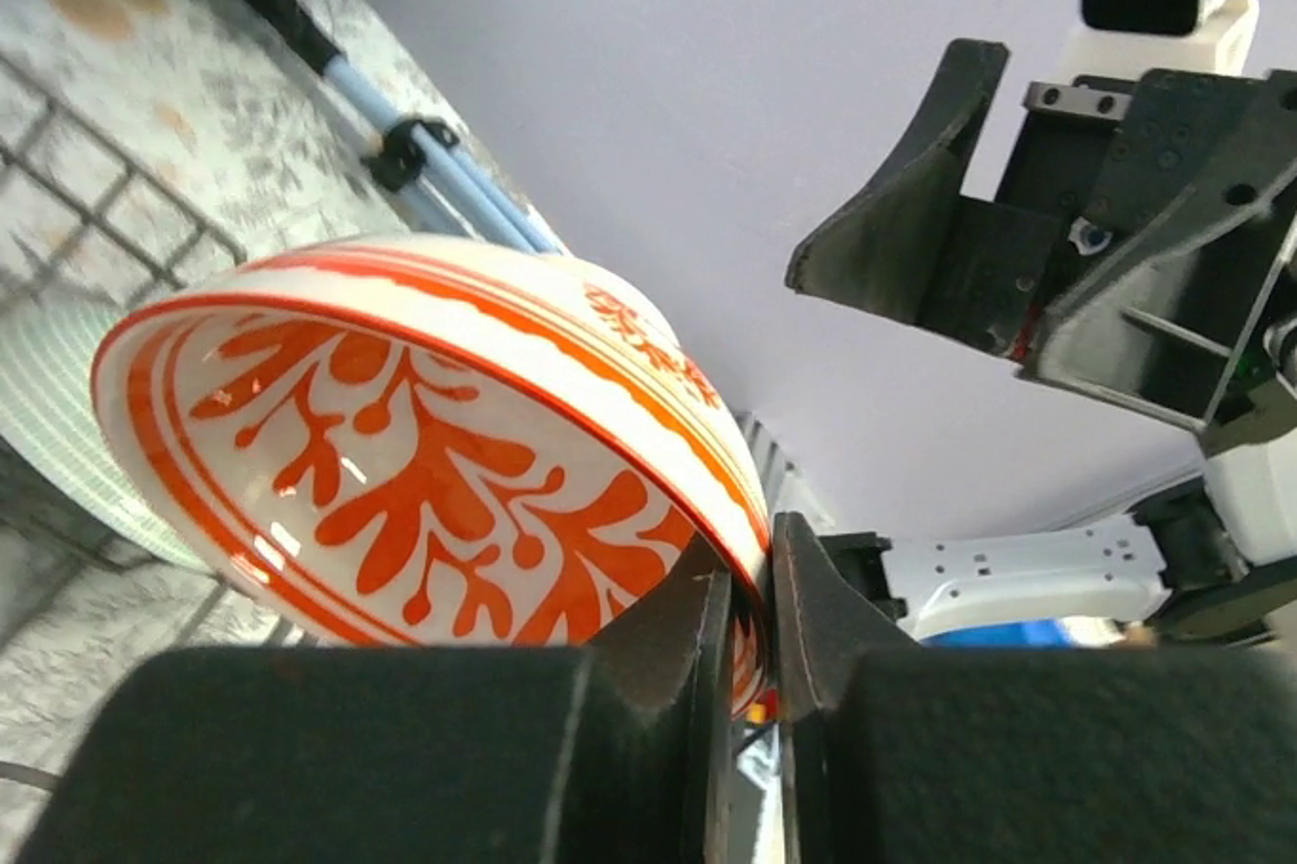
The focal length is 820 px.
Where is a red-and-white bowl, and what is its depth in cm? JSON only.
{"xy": [416, 422], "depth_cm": 17.0}
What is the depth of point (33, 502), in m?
0.305
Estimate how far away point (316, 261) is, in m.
0.104
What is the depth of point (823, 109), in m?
0.715
